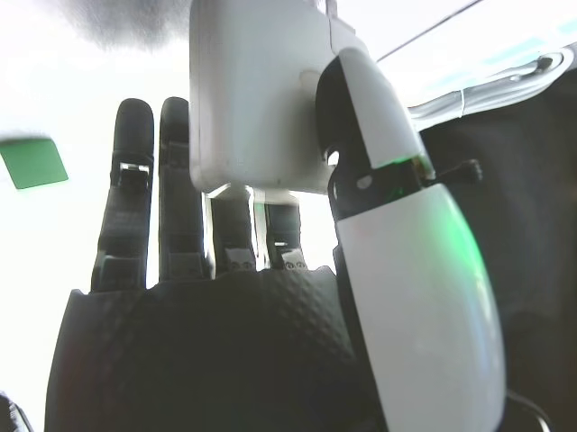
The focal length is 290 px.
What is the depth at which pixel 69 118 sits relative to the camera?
181 mm

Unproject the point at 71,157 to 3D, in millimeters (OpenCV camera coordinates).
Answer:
(-165, -56, 210)

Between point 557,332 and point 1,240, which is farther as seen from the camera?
point 557,332

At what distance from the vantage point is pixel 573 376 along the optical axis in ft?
1.881

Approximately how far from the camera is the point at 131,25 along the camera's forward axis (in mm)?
145

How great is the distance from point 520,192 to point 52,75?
2.516 feet

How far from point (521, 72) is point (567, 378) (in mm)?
689

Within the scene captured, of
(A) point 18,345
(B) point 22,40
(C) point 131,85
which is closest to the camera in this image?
(B) point 22,40

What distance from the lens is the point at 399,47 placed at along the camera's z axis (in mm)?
198

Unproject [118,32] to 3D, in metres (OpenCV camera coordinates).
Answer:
(-0.091, -0.106, 0.145)

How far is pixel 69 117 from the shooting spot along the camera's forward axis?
180mm

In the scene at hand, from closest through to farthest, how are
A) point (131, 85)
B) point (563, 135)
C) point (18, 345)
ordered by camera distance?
point (131, 85), point (18, 345), point (563, 135)

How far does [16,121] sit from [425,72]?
276 millimetres

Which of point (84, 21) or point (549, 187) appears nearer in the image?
point (84, 21)

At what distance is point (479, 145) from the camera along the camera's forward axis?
62.6 cm

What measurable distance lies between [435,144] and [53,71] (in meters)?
0.723

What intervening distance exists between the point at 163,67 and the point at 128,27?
32 mm

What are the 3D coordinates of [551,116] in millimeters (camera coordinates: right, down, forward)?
(527, -233, 545)

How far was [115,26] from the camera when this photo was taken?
14.2 cm

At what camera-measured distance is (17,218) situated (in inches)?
8.28

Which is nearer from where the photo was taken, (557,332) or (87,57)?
(87,57)

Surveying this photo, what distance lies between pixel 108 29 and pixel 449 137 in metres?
0.708

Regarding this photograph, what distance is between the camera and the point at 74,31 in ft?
0.441
